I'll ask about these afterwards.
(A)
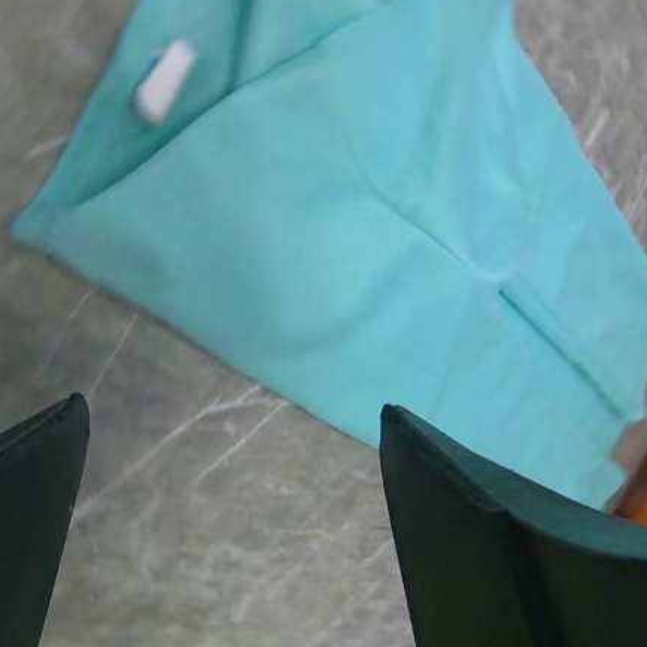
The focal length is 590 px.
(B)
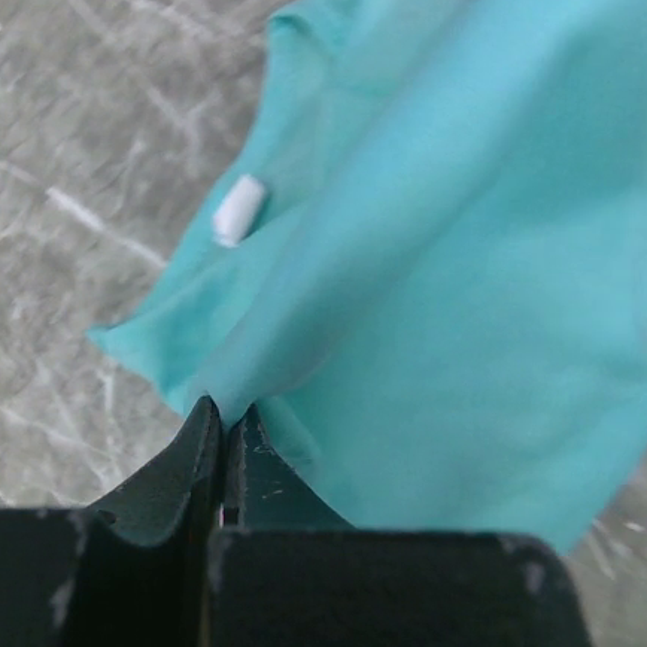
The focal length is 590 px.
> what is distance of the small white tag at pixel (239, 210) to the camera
24.0 cm, roughly.
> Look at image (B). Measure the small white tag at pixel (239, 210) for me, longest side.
close to 3.0 cm
